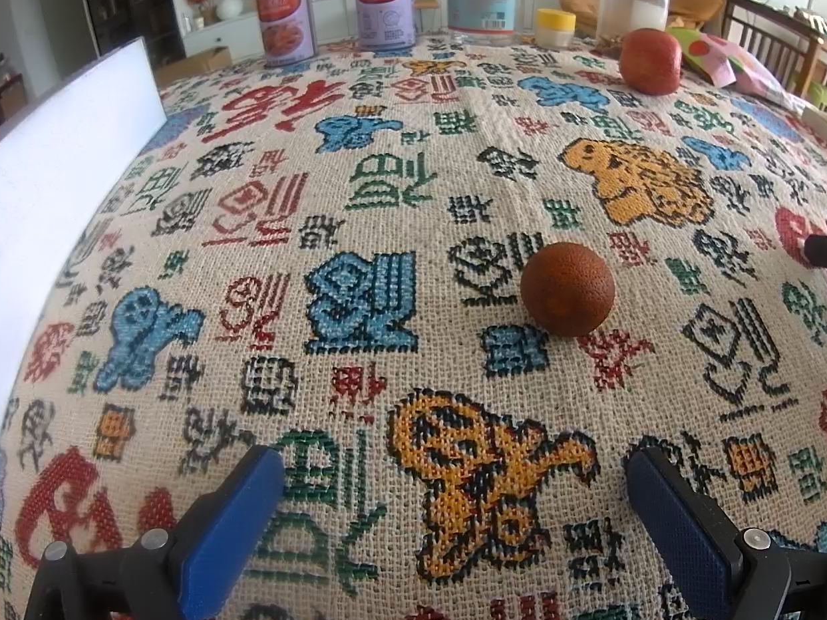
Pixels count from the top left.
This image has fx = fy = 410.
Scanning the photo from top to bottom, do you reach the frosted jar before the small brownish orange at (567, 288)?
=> yes
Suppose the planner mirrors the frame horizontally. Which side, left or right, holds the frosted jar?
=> left
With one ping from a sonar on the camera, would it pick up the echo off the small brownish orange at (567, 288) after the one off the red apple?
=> no
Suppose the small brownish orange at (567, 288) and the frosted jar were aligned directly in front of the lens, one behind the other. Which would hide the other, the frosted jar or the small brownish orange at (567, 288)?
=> the small brownish orange
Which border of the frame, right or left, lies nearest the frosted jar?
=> right
